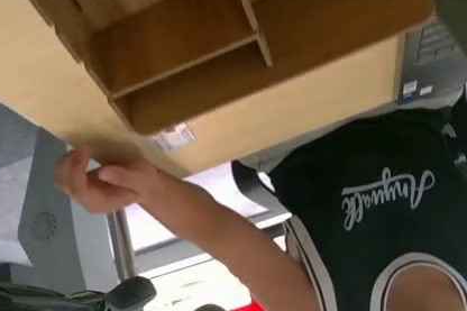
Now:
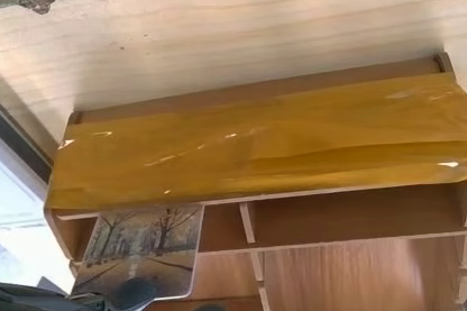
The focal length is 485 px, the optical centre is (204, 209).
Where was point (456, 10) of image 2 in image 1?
out of view
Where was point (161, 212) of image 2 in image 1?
out of view
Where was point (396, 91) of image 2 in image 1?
out of view
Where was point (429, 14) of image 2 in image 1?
out of view
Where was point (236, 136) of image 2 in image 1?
out of view
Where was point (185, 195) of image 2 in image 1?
out of view
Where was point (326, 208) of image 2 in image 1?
out of view
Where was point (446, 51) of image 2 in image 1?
out of view
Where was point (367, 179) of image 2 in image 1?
out of view
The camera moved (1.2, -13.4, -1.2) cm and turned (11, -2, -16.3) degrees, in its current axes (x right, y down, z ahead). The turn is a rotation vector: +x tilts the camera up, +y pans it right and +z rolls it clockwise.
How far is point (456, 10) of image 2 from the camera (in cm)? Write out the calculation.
In image 1: out of view, so can't triangulate
Depth ≈ 21.8 cm
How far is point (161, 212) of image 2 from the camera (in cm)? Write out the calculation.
In image 1: out of view, so can't triangulate
Depth ≈ 23.2 cm
